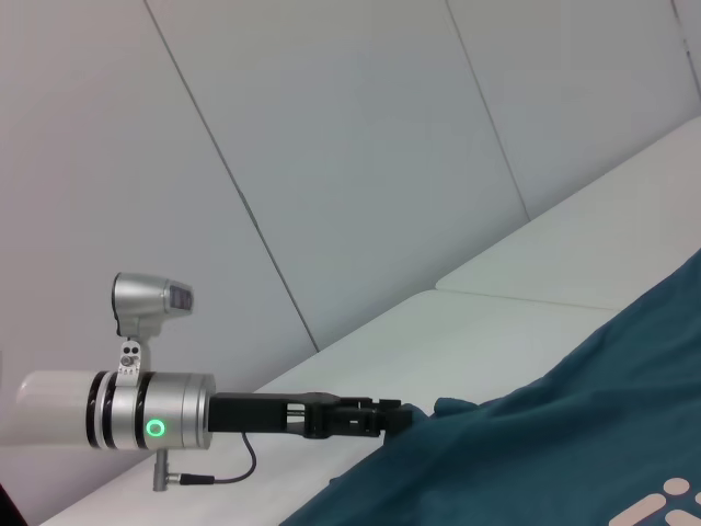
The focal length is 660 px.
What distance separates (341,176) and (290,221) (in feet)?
0.310

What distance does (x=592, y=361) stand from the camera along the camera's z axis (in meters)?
0.528

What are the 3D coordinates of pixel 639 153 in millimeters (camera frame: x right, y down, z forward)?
(454, -179, 1077)

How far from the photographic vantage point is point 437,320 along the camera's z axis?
79.2 cm

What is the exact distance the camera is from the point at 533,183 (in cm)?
103.5

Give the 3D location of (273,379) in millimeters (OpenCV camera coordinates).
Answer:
(-112, 154, 892)

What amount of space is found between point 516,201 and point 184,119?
1.670 ft

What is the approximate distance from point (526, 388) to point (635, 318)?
12.9 cm

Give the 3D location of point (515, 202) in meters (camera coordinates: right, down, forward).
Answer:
(0.244, -0.097, 1.025)

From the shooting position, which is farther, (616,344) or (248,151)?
(248,151)

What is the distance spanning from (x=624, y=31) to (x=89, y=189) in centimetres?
84.1

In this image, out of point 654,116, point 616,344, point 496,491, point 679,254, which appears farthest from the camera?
point 654,116

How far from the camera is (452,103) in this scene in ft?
3.165

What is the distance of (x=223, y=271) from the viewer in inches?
33.34

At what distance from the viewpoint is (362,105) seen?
2.977 feet

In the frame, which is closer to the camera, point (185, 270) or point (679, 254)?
point (679, 254)

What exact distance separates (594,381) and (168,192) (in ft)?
1.770

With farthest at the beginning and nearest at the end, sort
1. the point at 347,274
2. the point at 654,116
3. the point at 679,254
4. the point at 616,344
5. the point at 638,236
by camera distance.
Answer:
the point at 654,116, the point at 347,274, the point at 638,236, the point at 679,254, the point at 616,344

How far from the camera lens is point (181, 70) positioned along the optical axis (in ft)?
2.636

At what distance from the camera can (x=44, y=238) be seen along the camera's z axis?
760 mm

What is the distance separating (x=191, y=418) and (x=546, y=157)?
2.474ft

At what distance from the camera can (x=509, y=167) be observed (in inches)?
39.95

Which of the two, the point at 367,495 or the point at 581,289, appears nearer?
the point at 367,495
